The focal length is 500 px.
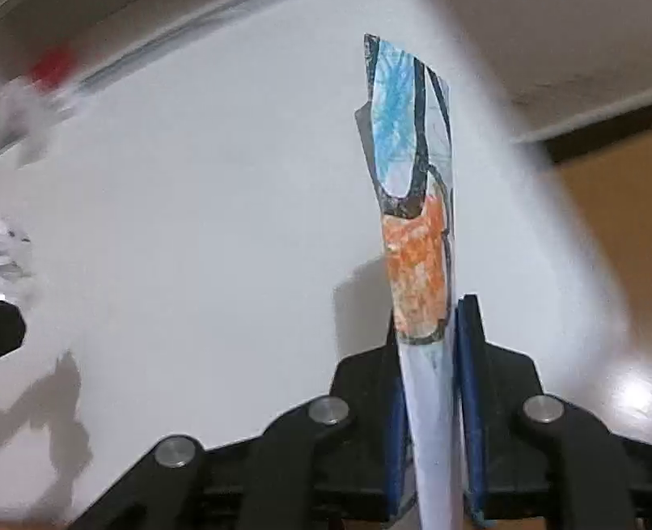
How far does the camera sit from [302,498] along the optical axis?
67mm

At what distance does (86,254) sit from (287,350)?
0.607 ft

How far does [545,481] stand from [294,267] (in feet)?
0.610

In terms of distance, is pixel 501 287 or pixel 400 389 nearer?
pixel 400 389

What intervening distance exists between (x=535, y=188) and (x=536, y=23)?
2.082 ft

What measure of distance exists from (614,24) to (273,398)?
2.794 feet

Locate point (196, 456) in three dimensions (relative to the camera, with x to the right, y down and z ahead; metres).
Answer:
(-0.022, 0.032, 0.076)

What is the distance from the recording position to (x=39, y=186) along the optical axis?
0.404 m

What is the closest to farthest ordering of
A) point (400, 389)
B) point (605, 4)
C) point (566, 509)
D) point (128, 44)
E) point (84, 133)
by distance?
1. point (566, 509)
2. point (400, 389)
3. point (84, 133)
4. point (128, 44)
5. point (605, 4)

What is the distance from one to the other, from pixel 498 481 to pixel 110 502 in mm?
60

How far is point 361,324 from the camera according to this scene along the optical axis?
215mm

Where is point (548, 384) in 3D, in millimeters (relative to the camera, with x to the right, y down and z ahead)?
(80, 47, 168)

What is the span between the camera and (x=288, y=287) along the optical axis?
0.785 ft

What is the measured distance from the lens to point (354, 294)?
0.224 metres

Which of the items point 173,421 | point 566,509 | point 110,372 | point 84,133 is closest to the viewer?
point 566,509

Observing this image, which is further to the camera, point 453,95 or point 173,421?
point 453,95

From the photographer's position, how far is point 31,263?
346mm

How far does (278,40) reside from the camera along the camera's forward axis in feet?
1.195

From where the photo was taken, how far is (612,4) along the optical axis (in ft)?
2.144

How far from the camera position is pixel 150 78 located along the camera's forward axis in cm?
41.9

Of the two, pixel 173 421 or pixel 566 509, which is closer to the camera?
pixel 566 509

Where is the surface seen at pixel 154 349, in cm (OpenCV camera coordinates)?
(-9.3, 4.6, 25.3)

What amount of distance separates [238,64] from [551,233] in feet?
0.920
